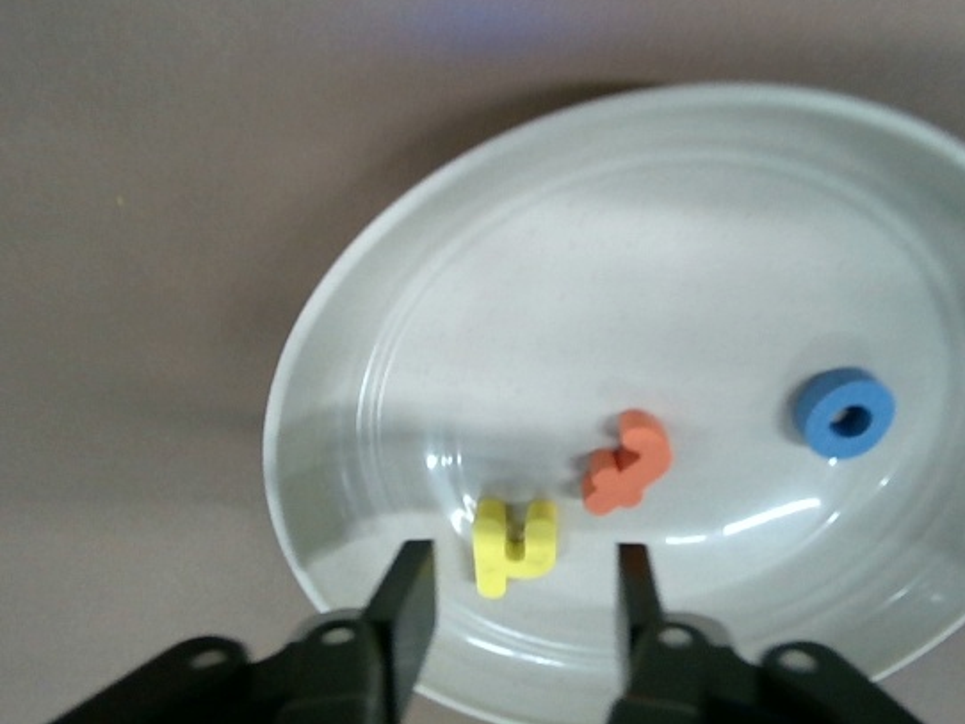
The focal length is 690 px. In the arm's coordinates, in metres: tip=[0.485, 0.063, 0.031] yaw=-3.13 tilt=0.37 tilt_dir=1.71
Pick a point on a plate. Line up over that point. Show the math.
Plate: pixel (673, 253)
Going straight down, the gripper lands at: (528, 491)
Gap right in the image ~ 0.037 m
Gap up in the image ~ 0.071 m
Image right, in the arm's axes = (cos(yaw), sin(yaw)) = (cos(-3.13), sin(-3.13)) = (-1.000, -0.012)
Image up, in the arm's axes = (-sin(yaw), cos(yaw)) = (0.012, -1.000)
Move = gap right * image right + gap up * image up = 0.037 * (-1.000, -0.012) + 0.071 * (0.012, -1.000) = (-0.036, -0.071) m
Goal = tip + move = (0.485, 0.063) + (-0.036, -0.071) = (0.449, -0.008) m
Distance to move = sqrt((-0.036)**2 + (-0.071)**2) = 0.080 m
Lined up to begin with (within 0.02 m)? 0.080 >= 0.02, so no
